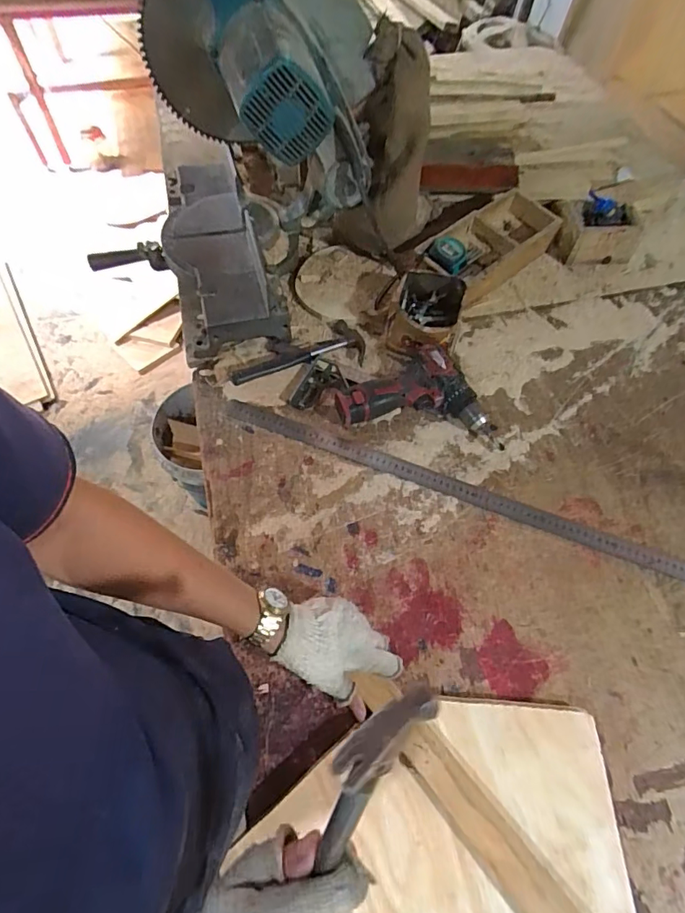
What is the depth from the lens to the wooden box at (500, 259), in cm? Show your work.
Opposite edges: (555, 215), (462, 314)
Physical size across the line of sight ≈ 25.7 cm
Size in pixels = sqrt((555 - 462)^2 + (314 - 215)^2) = 136 px
Focal length ≈ 480 px
Depth = focal length * physical size / size in pixels = 480 * 25.7 / 136 = 90.7 cm
